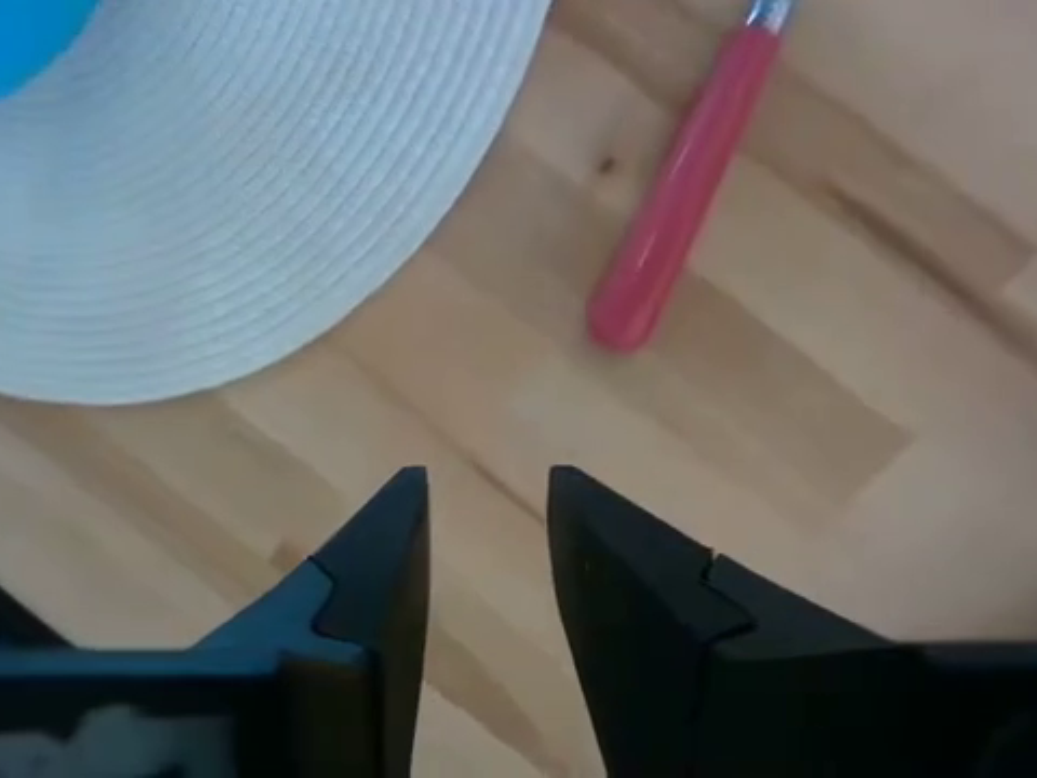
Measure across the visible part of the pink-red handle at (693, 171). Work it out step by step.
True span ≈ 1.8 cm
Endpoints: (664, 157), (720, 185)
Span in the image = √((720 - 664)² + (185 - 157)²) = 63 px
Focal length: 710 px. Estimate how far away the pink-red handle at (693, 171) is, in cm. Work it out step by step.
Distance = focal length · true span / span in the image = 710 · 1.8 / 63 = 20.3 cm
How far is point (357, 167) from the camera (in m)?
0.224
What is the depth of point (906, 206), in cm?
19.2
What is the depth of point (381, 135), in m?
0.220
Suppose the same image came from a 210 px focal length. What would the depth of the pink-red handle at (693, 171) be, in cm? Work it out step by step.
Distance = focal length · true span / span in the image = 210 · 1.8 / 63 = 6.0 cm
